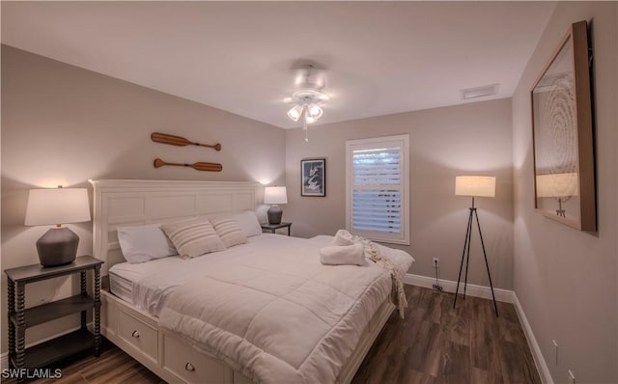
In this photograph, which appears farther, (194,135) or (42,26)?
(194,135)

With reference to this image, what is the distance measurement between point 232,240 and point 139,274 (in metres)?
1.01

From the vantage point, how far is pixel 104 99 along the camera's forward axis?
8.38ft

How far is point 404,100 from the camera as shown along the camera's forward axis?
3275 millimetres

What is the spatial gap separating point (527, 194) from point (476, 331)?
140 cm

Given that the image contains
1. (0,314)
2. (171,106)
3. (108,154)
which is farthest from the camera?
(171,106)

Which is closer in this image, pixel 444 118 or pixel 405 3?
pixel 405 3

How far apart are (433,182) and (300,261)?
7.61ft

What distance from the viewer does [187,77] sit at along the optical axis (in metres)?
2.62

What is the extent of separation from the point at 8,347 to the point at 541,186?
4190 mm

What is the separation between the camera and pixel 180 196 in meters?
3.14

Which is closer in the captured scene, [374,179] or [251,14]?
[251,14]

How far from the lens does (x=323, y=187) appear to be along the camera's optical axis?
4461mm

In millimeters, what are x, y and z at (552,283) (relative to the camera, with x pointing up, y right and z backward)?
(-598, 1597, -1688)

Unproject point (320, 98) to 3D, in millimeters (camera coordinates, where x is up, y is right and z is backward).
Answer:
(1019, 121, -2818)

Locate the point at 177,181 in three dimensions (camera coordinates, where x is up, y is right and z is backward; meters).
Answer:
(0.12, -1.58, -3.09)

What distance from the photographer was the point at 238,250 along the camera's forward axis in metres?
2.83

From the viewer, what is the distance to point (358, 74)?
8.32ft

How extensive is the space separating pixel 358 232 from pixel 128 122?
336cm

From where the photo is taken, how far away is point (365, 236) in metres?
4.08

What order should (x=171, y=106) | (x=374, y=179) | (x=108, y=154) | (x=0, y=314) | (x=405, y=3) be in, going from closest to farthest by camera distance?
(x=405, y=3)
(x=0, y=314)
(x=108, y=154)
(x=171, y=106)
(x=374, y=179)

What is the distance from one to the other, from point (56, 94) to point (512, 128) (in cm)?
470

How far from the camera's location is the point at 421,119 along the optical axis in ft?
11.9
